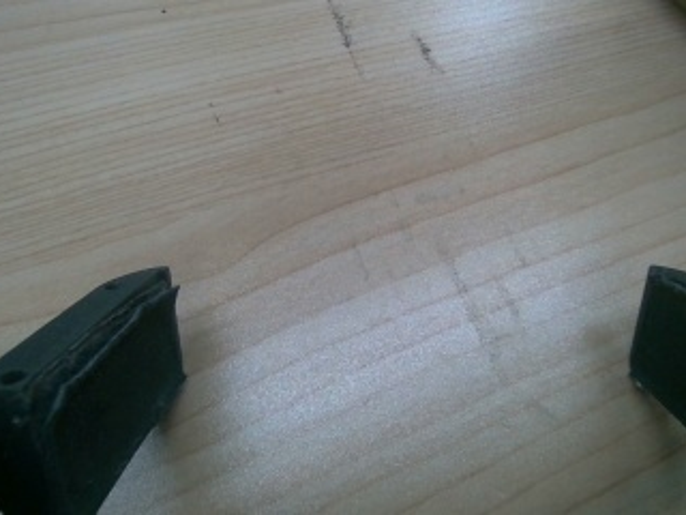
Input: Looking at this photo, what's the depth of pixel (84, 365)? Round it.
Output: 6cm.
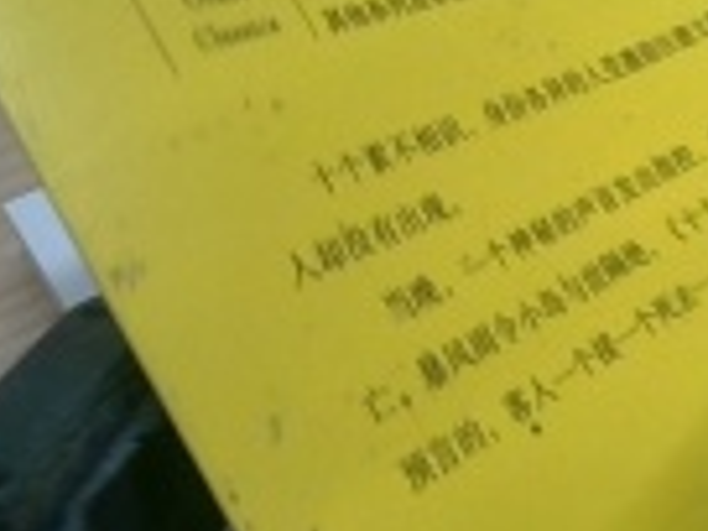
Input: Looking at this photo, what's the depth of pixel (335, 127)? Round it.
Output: 9cm.
